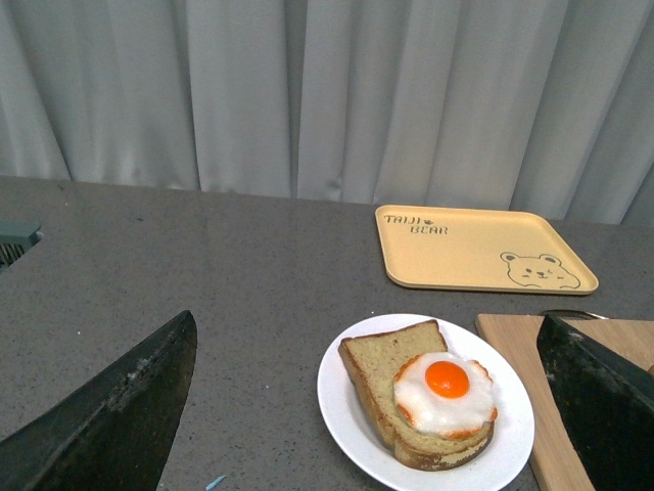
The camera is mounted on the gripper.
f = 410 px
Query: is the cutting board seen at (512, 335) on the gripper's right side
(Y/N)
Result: Y
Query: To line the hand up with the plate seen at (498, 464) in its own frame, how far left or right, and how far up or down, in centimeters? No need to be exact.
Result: Move the gripper 13 cm right and 24 cm down.
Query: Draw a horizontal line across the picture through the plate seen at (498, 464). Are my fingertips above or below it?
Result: In the picture, the fingertips are above the plate seen at (498, 464).
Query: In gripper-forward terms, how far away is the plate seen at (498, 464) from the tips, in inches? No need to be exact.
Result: Approx. 5 in.
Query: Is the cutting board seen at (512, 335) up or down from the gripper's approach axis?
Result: You'd move down.
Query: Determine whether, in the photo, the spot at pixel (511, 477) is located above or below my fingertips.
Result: In the photo, the spot at pixel (511, 477) is below the fingertips.
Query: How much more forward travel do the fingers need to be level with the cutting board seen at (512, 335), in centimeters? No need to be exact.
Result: I'd say 29 cm.
